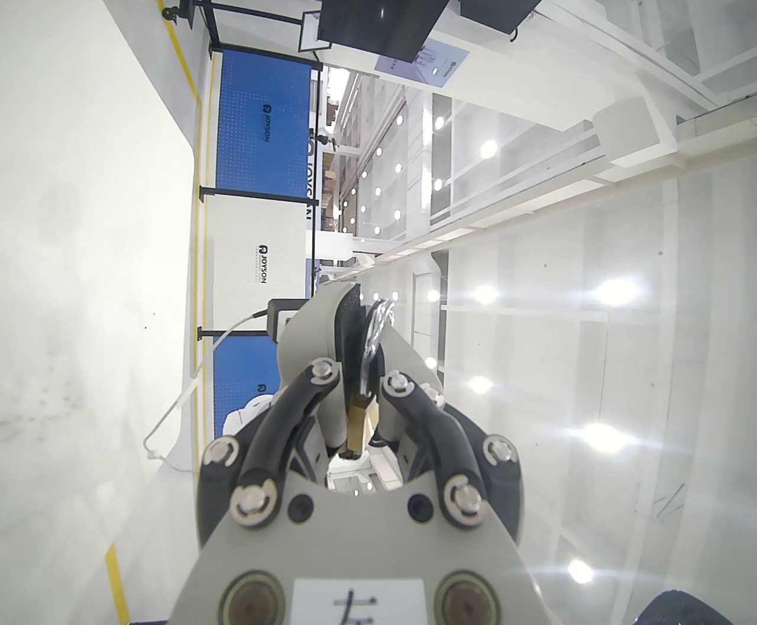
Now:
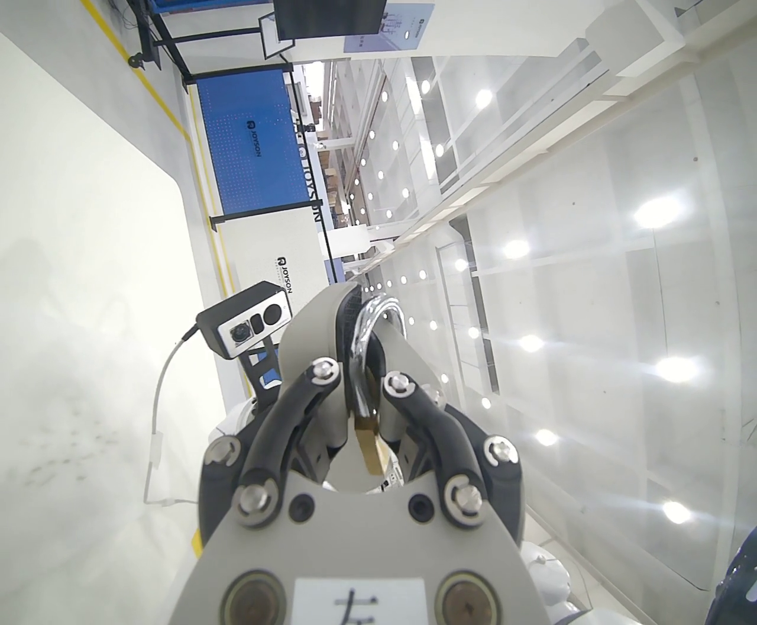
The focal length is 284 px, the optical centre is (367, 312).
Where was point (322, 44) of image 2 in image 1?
[356, 55]
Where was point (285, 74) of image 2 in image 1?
[313, 71]
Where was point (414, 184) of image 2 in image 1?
[407, 209]
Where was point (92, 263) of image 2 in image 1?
[102, 216]
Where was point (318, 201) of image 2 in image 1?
[314, 201]
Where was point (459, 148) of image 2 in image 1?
[456, 187]
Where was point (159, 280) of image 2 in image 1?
[156, 247]
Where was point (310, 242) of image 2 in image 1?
[296, 238]
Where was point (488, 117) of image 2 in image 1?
[488, 167]
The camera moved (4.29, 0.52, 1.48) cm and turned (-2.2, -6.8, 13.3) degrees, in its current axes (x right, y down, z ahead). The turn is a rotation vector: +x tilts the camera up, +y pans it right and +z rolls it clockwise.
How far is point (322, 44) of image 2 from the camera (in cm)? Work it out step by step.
Match in image 1: (356, 55)
Lens distortion: too large to triangulate
Depth ≈ 263.5 cm
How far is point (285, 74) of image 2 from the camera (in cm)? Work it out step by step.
Match in image 1: (313, 71)
Lens distortion: too large to triangulate
Depth ≈ 300.1 cm
